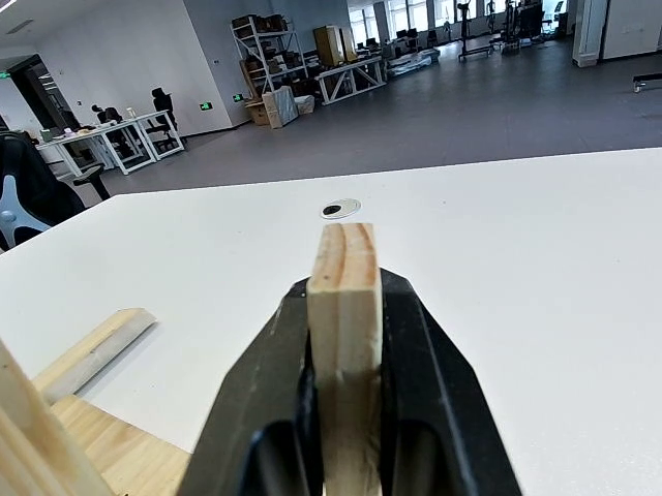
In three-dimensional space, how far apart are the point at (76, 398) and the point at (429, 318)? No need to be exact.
26 centimeters
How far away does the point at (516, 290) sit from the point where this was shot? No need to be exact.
25 centimeters
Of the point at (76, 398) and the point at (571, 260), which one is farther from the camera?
The point at (571, 260)
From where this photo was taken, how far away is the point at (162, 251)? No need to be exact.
46 centimeters
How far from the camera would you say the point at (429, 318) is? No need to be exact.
7 centimeters
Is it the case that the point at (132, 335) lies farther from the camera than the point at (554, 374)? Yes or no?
Yes
